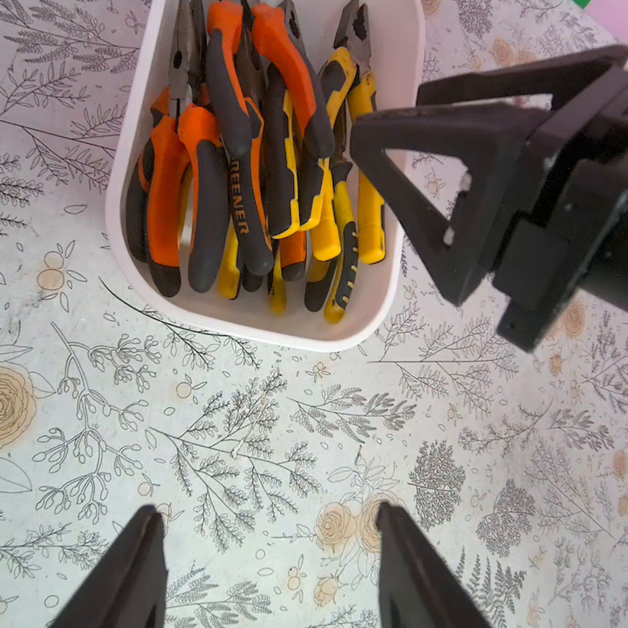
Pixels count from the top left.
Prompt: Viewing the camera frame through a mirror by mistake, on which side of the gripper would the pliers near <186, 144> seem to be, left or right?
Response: right

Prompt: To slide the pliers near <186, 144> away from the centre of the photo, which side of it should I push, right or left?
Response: right

